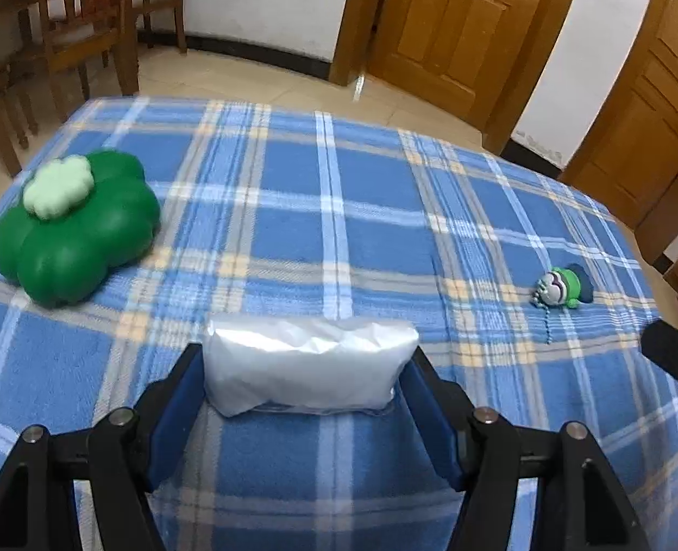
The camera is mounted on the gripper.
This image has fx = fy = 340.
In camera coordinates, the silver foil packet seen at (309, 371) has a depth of 9.8 centimeters.
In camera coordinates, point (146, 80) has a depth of 132.2 centimeters.
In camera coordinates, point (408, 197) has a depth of 20.4 centimeters.
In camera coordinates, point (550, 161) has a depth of 141.7 centimeters.
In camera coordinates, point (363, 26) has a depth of 137.4 centimeters.
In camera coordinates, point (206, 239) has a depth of 15.2 centimeters.
